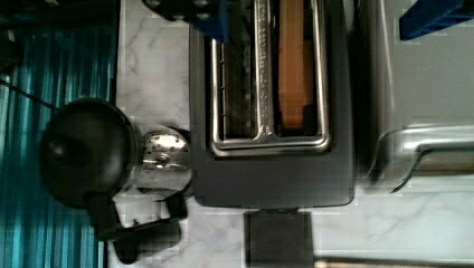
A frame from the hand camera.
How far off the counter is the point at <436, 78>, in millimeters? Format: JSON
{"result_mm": 204}
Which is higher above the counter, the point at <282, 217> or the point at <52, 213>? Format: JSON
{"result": "point at <282, 217>"}
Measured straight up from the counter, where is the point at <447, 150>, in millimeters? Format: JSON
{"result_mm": 205}
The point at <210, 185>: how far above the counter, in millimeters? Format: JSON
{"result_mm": 183}
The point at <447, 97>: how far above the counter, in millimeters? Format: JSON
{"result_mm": 205}
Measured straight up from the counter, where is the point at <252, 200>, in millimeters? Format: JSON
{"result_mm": 182}
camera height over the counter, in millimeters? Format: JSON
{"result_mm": 453}
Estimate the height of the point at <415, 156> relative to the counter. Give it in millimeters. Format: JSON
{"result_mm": 201}
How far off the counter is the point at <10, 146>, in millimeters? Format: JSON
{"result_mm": 0}
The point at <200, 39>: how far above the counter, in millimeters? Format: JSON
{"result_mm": 182}
